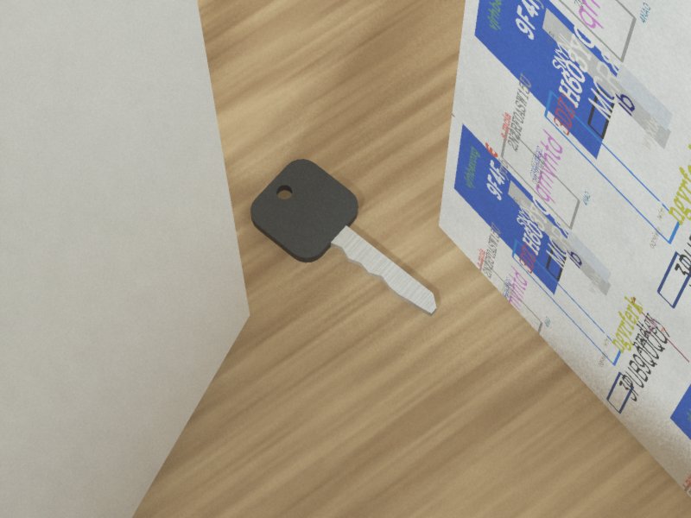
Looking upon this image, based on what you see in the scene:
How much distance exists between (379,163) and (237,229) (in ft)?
0.133

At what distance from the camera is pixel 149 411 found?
0.370m

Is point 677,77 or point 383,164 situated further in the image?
point 383,164

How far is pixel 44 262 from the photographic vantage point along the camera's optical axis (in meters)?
0.267

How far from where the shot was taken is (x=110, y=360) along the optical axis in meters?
0.325

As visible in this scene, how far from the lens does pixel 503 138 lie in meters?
0.355

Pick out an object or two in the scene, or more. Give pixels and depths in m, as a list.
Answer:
- key (326, 226): 0.426 m

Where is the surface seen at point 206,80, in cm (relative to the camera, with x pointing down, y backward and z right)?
(-3.2, -30.1, -2.5)

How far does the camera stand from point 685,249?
1.035 feet

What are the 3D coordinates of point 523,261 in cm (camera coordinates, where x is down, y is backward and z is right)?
(0.1, -39.3, 4.1)

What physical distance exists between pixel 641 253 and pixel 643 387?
57mm

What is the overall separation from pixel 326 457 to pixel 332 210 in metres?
0.063

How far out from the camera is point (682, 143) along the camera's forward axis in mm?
289

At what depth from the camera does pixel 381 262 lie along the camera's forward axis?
0.423 m

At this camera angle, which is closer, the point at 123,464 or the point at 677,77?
the point at 677,77

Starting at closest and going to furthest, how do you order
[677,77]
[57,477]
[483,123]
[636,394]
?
[677,77] → [57,477] → [483,123] → [636,394]

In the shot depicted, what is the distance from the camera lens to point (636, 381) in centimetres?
38.3

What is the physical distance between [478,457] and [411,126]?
0.295 ft
